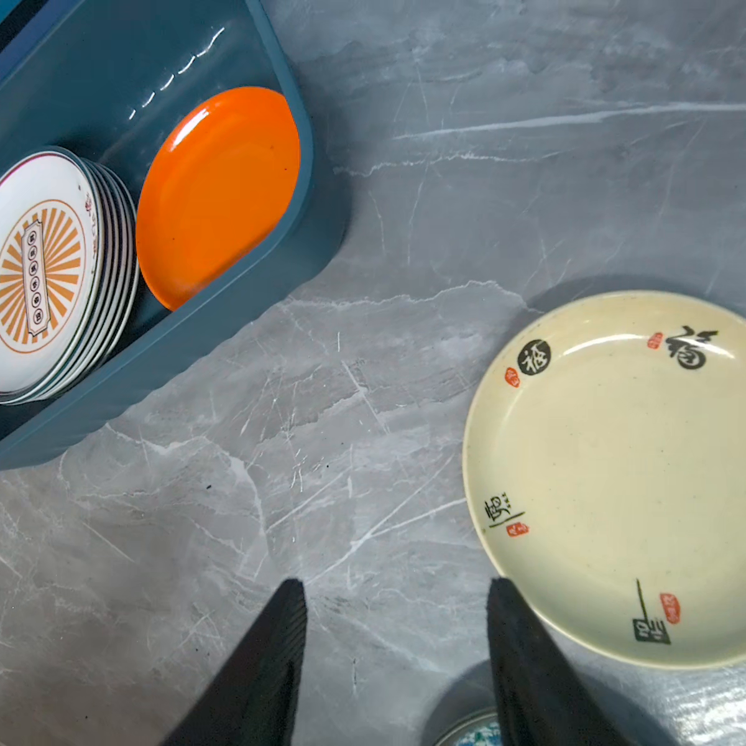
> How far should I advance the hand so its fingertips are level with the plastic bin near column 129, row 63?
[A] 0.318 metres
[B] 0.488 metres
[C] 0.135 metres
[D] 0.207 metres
[A]
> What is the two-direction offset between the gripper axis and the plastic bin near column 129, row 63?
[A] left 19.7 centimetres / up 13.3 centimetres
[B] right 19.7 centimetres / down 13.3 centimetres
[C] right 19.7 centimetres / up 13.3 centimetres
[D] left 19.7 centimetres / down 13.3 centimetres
[A]
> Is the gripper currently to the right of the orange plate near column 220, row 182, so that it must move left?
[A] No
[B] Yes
[B]
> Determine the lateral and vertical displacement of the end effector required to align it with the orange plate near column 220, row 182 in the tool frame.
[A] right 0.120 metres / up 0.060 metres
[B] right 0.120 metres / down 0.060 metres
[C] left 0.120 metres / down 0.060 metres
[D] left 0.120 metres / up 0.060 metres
[D]
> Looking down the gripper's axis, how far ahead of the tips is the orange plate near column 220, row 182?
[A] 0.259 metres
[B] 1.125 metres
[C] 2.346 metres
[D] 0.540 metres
[A]
